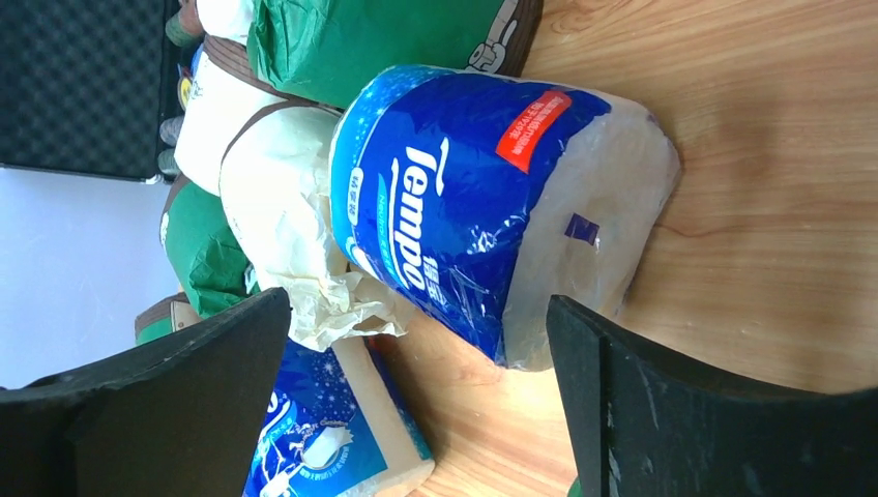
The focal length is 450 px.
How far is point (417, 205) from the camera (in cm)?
15.5
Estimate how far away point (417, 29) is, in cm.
19.5
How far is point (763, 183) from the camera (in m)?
0.169
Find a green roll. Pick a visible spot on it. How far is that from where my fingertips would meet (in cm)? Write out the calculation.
Where the fingertips would meet: at (416, 299), depth ≈ 14.9 cm
Green roll: at (324, 44), depth ≈ 18.6 cm
Forward = object depth − fingertip depth = 18.6 − 14.9 = 3.7 cm
Right of the fingertips ≈ -4.0 cm
Down from the fingertips ≈ -10.3 cm
Distance = √(forward² + right² + down²) = √(3.7² + (-4.0)² + (-10.3)²) = 11.7 cm
